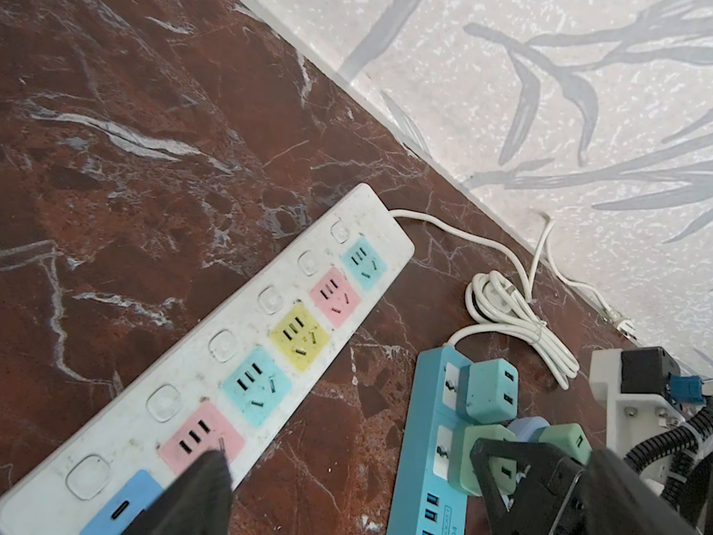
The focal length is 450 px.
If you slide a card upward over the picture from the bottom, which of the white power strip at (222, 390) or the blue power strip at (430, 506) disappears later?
the white power strip
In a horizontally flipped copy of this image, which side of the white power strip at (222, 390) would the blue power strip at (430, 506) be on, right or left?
left
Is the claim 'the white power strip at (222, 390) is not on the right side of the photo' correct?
yes
